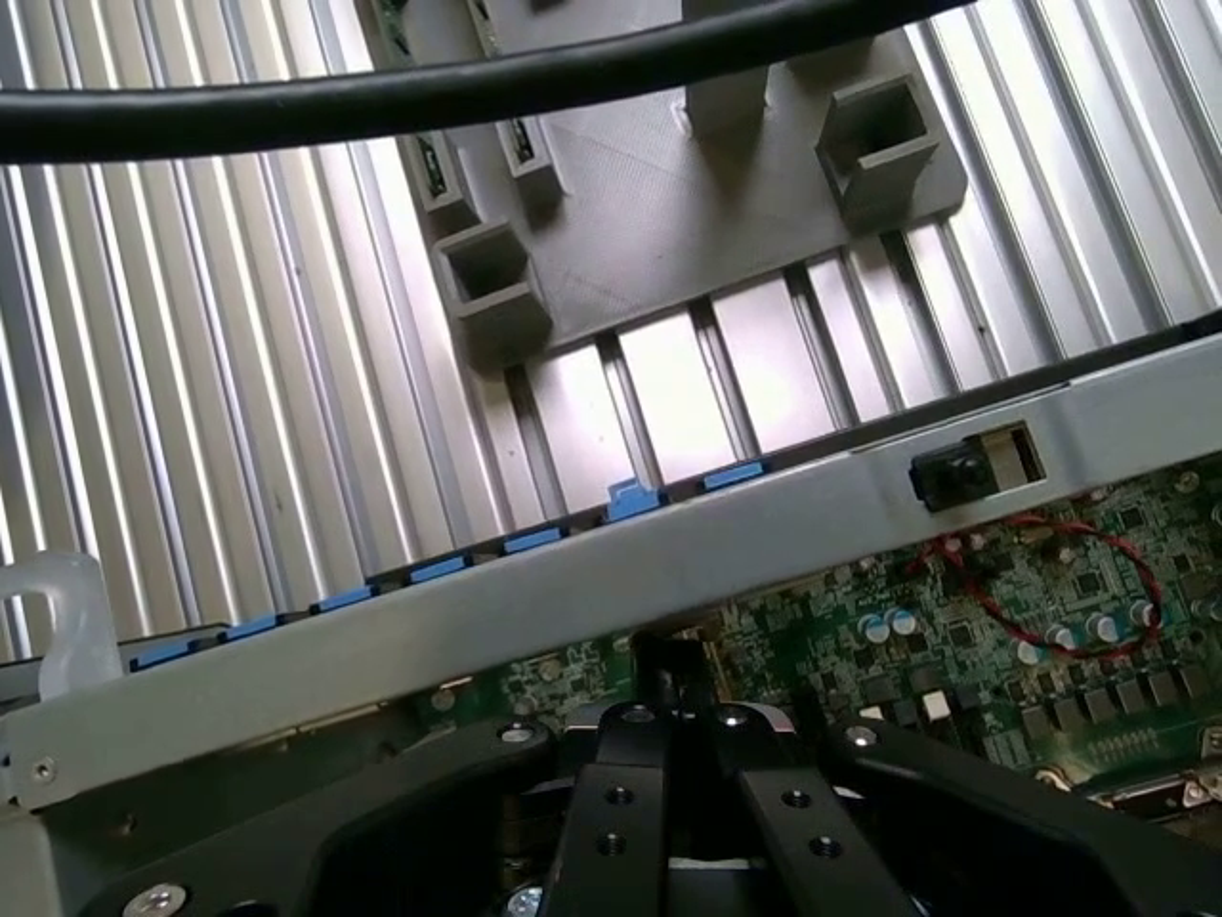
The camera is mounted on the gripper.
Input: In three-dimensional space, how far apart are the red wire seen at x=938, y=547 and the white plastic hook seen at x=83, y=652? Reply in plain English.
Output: The distance is about 24.6cm.
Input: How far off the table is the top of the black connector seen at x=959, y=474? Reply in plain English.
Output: It reaches 17.8cm.
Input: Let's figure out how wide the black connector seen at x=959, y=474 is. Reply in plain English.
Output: Maybe 1.1cm.
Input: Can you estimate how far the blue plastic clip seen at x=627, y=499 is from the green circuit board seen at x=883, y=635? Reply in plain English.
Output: About 14.1cm.
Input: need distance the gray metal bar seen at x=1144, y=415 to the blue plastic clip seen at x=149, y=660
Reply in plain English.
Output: Around 18.0cm, point to point.
